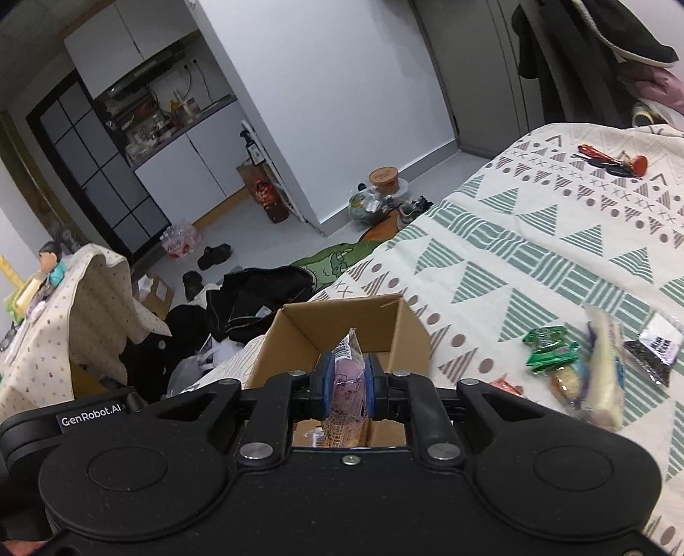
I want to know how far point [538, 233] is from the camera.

approximately 15.6 in

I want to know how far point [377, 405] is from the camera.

approximately 3.6 in

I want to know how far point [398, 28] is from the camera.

approximately 44.9 in

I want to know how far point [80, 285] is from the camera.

approximately 26.2 in

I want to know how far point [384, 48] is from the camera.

approximately 45.9 in

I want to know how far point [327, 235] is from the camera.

approximately 58.9 in

